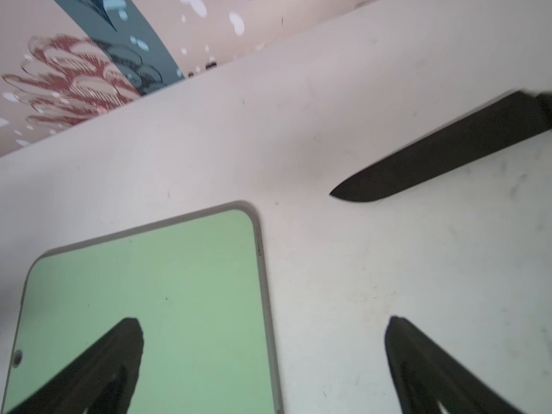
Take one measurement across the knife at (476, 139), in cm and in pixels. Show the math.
Actual size ≈ 4.0 cm
Edge pixels: (467, 116), (483, 156)
Apparent size = √((483 − 467)² + (156 − 116)²) = 43 px
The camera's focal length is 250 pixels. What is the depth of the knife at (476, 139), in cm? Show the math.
Depth = focal length × actual size ÷ apparent size = 250 × 4.0 ÷ 43 = 23.3 cm
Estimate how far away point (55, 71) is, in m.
0.382
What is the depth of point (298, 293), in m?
0.241
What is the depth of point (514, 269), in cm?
19.9
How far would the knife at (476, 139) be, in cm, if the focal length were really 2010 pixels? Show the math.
Depth = focal length × actual size ÷ apparent size = 2010 × 4.0 ÷ 43 = 187.0 cm
